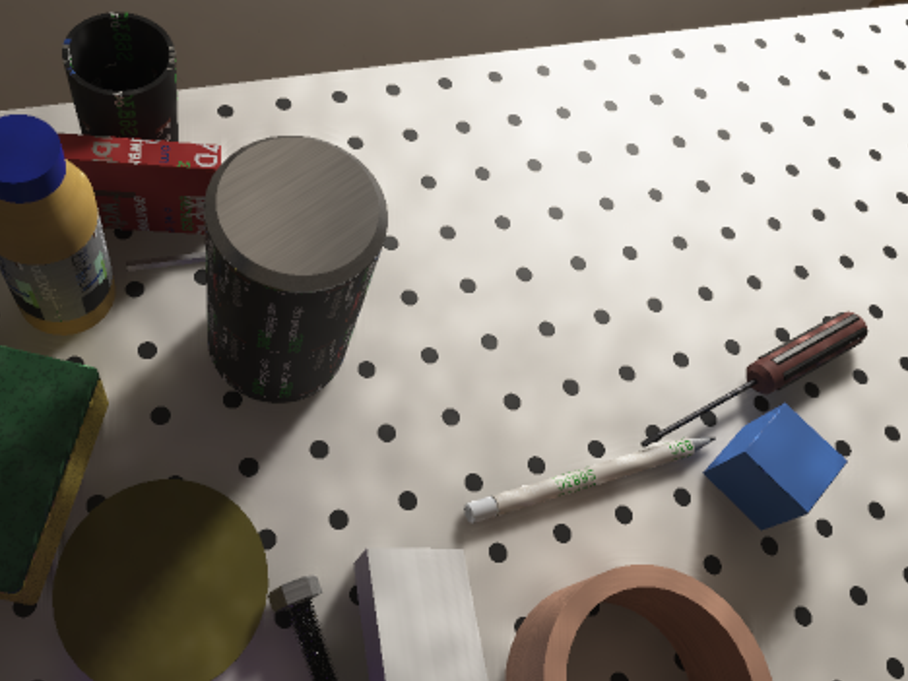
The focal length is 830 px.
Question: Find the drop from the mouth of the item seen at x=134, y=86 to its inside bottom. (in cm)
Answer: 6.9

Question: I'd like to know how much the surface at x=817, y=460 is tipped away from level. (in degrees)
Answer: 0

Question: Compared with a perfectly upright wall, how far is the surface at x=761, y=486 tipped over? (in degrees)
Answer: 1

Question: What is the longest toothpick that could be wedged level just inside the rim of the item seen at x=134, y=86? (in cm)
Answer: 4.4

